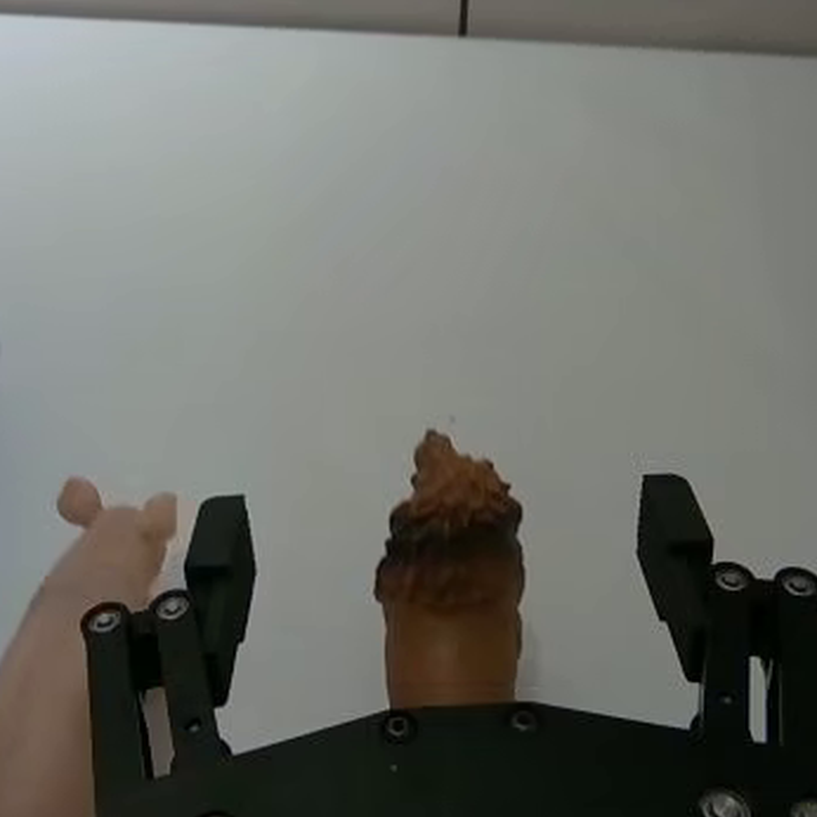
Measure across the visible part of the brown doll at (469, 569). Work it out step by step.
Real size: about 3.2 cm
Opposite edges: (378, 569), (523, 569)
Size in the image = 523 - 378 = 145 px
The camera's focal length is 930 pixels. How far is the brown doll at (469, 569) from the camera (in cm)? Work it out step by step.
Distance from the camera = focal length * real size / size in the image = 930 * 3.2 / 145 = 20.5 cm
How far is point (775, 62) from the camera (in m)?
0.510
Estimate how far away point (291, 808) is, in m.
0.101
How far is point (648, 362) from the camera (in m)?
0.341
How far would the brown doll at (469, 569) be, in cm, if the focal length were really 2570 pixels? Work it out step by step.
Distance from the camera = focal length * real size / size in the image = 2570 * 3.2 / 145 = 56.7 cm
